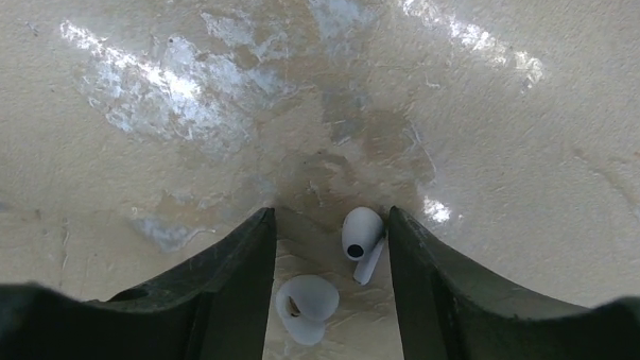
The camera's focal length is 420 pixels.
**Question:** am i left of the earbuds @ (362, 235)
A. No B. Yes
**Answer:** B

